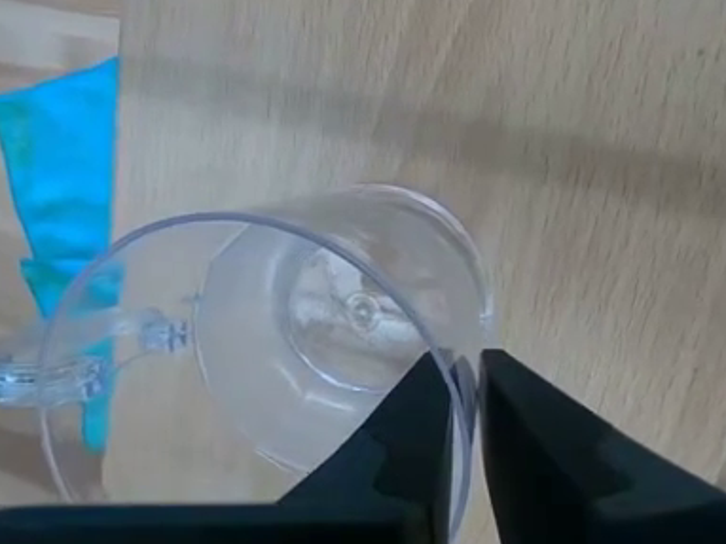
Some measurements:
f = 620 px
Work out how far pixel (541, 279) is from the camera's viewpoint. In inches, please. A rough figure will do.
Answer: approximately 6 in
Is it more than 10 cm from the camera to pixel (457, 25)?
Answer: yep
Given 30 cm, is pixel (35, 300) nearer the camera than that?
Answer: nope
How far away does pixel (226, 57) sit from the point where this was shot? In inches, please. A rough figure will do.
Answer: approximately 7 in
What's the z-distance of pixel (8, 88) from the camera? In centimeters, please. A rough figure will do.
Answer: approximately 40 cm
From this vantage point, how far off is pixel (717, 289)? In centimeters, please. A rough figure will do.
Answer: approximately 14 cm
